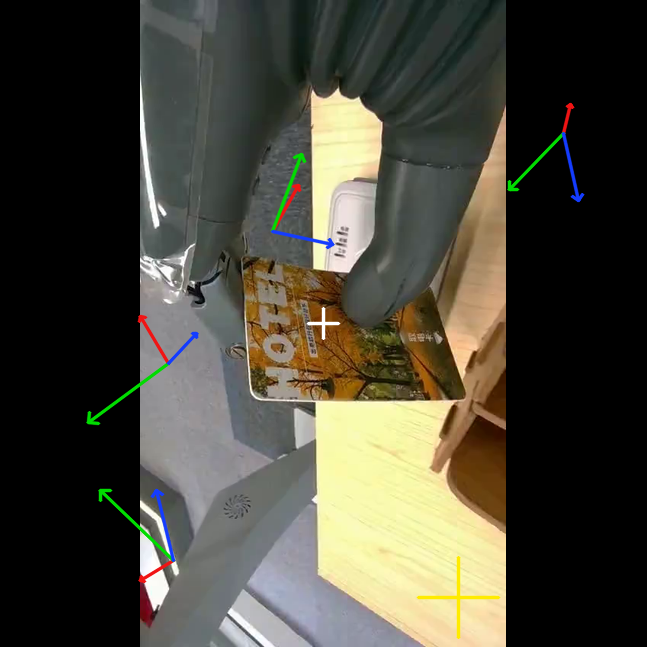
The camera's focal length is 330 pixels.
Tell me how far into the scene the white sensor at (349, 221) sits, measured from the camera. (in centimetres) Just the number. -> 22.8
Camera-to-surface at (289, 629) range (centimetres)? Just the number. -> 255.6
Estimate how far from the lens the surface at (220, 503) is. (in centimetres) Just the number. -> 112.0
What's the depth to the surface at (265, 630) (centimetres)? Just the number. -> 259.9
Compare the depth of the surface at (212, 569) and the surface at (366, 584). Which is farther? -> surface at (212, 569)
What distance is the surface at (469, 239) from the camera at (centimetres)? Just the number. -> 19.7
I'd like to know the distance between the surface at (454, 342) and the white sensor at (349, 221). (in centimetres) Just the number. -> 11.2
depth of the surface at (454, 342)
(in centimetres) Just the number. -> 23.2
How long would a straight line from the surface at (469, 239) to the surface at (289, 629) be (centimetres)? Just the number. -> 340.8
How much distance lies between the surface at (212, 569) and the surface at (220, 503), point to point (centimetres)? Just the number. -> 20.6
